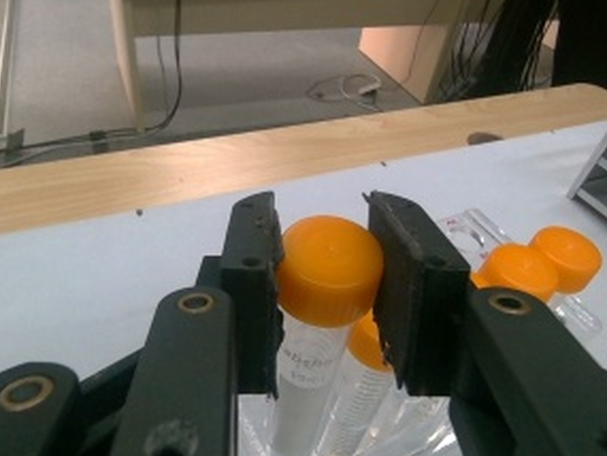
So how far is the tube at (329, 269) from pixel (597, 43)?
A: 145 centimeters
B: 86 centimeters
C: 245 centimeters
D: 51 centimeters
A
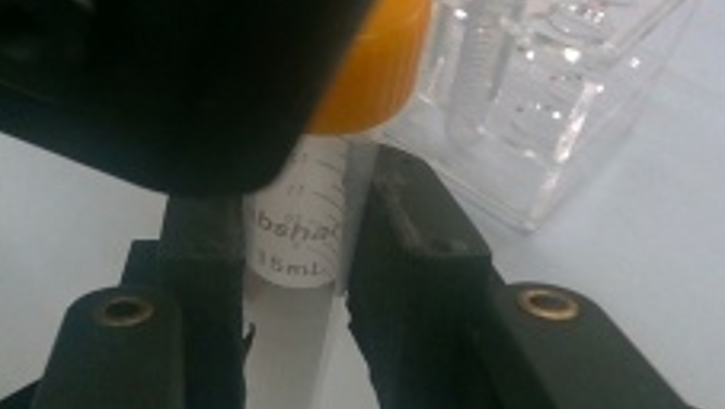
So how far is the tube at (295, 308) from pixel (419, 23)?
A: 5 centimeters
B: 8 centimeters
A
